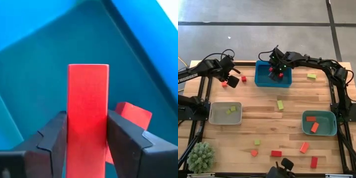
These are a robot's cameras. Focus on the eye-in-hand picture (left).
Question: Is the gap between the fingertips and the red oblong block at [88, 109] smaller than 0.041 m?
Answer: yes

